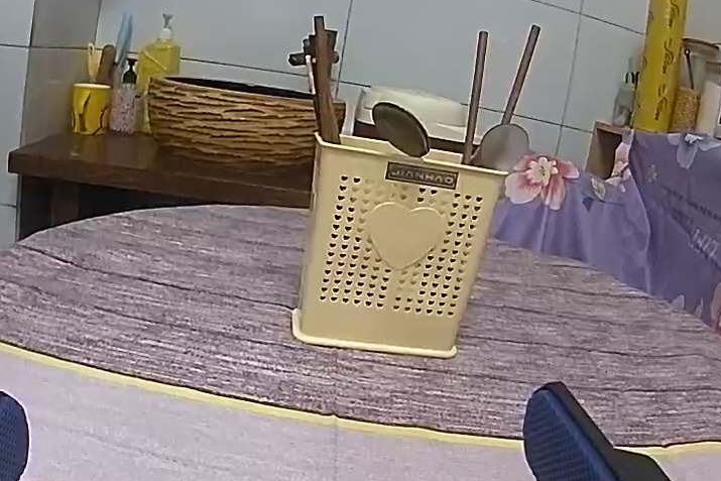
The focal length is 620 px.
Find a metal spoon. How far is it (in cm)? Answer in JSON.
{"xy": [400, 128], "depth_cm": 41.5}
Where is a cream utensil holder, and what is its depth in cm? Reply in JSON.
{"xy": [400, 228], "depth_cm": 43.9}
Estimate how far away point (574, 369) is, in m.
0.47
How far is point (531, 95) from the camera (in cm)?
143.3
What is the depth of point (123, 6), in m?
1.38
